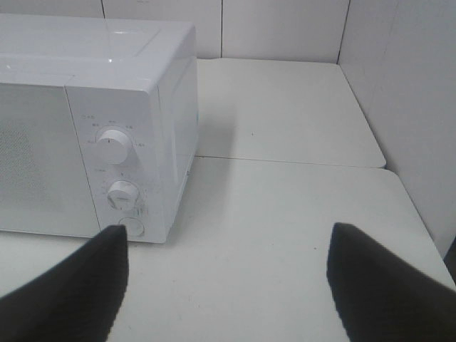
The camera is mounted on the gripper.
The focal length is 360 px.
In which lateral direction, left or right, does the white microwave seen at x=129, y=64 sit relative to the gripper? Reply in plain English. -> Confirmed: left.
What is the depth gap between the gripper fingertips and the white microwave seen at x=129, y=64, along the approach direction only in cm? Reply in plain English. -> Roughly 35.0 cm.
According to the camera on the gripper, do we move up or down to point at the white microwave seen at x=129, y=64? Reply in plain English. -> I'd say up.
